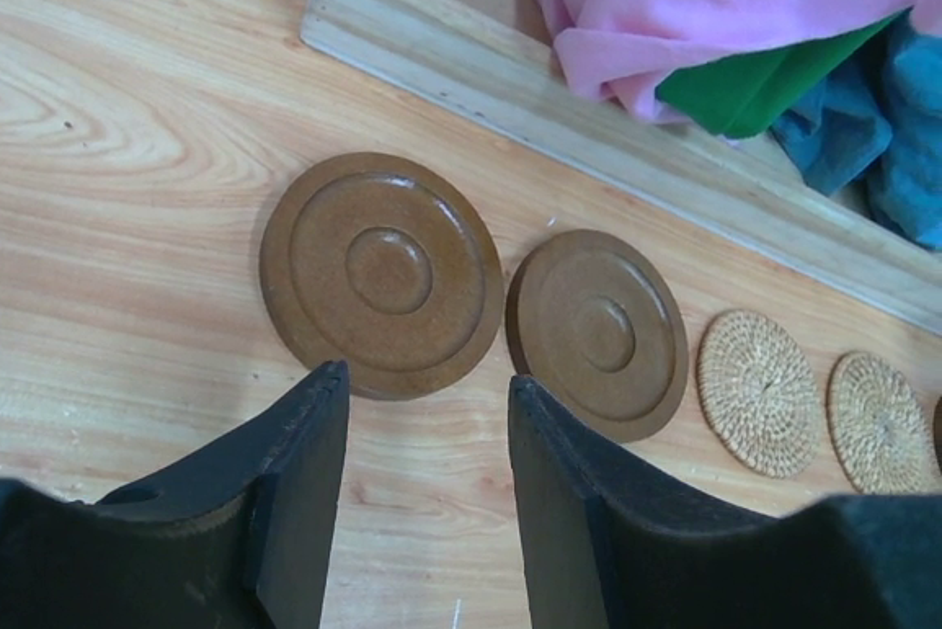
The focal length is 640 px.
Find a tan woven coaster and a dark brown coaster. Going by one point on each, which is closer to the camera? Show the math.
Tan woven coaster: pixel (758, 396), depth ≈ 36.3 cm
Dark brown coaster: pixel (381, 278), depth ≈ 27.2 cm
Comparison: 27.2 < 36.3
Closer to the camera: dark brown coaster
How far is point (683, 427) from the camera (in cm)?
33.7
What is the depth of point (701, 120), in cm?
27.9
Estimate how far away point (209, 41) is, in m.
0.27
